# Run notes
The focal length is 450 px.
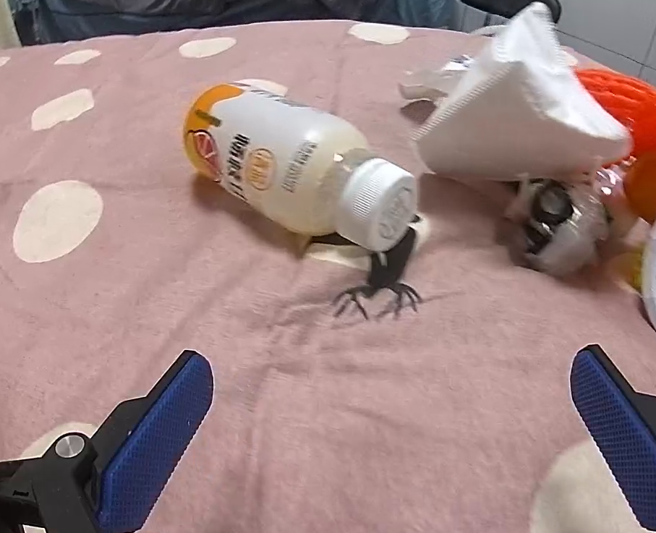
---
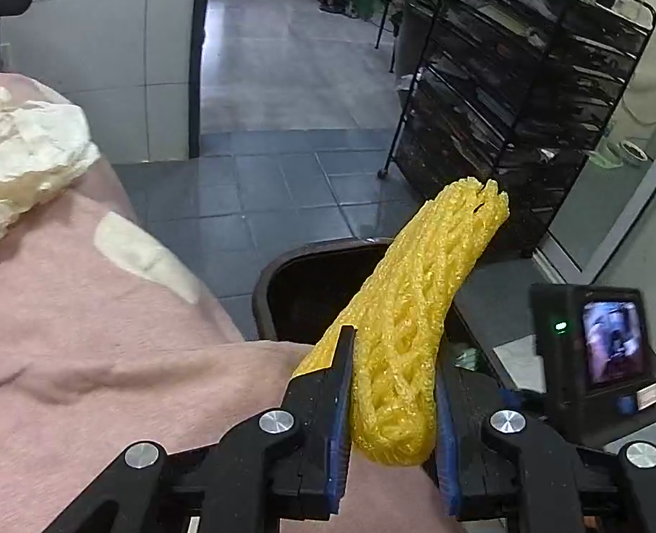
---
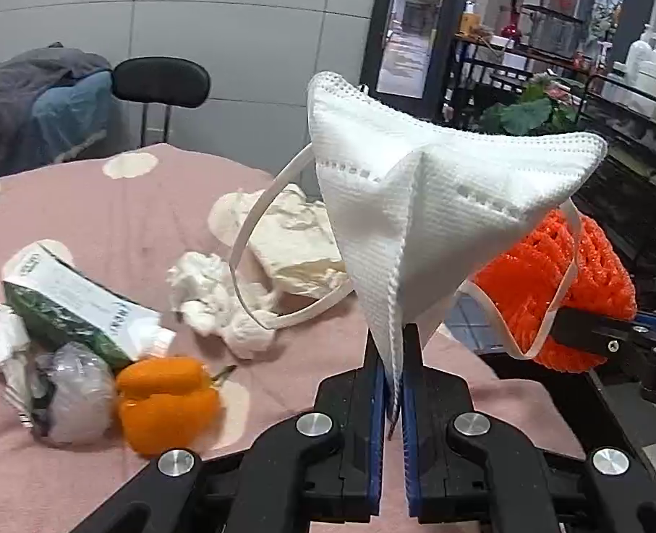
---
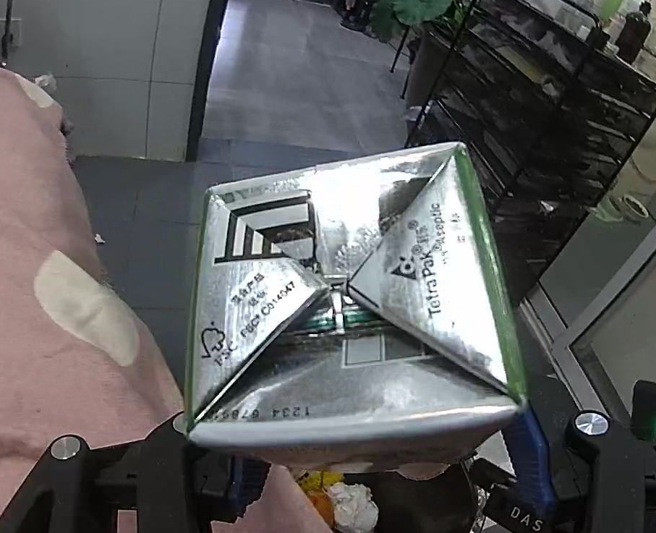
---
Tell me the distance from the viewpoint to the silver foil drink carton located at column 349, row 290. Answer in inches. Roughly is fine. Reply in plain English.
The depth is 3 inches.
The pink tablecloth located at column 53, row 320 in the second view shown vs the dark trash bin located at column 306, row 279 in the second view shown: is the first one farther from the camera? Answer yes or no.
No.
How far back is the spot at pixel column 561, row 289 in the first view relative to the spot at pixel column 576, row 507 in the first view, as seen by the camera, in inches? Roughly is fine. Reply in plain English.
Close to 4 inches.
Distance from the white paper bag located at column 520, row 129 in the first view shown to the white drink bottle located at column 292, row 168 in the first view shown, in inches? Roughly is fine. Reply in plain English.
About 4 inches apart.
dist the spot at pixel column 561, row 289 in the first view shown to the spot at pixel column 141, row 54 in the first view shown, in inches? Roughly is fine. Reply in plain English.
The distance is about 21 inches.
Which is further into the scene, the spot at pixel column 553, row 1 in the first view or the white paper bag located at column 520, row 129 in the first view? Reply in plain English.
Farther: the spot at pixel column 553, row 1 in the first view
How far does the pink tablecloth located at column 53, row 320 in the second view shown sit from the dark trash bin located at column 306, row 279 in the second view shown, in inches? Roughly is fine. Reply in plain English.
~14 inches
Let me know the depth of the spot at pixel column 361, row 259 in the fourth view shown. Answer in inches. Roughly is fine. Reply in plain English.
Looks like 3 inches.
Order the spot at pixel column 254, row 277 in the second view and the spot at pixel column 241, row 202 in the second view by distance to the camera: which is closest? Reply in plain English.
It's the spot at pixel column 254, row 277 in the second view.
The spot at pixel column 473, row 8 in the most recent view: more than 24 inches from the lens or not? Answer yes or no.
Yes.
